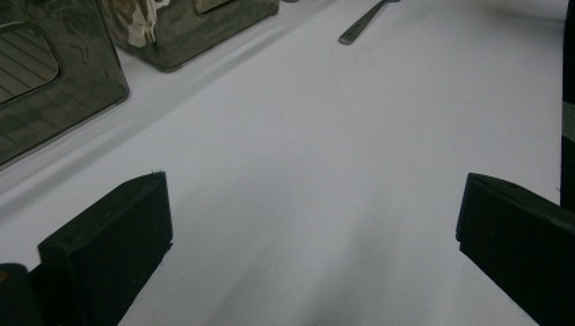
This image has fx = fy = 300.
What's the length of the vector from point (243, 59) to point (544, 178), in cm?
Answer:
23.0
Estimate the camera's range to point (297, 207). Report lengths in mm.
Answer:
158
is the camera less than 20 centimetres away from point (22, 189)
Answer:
Yes.
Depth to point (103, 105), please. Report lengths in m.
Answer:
0.186
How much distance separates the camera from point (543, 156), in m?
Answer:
0.202
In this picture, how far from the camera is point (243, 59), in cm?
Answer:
24.1
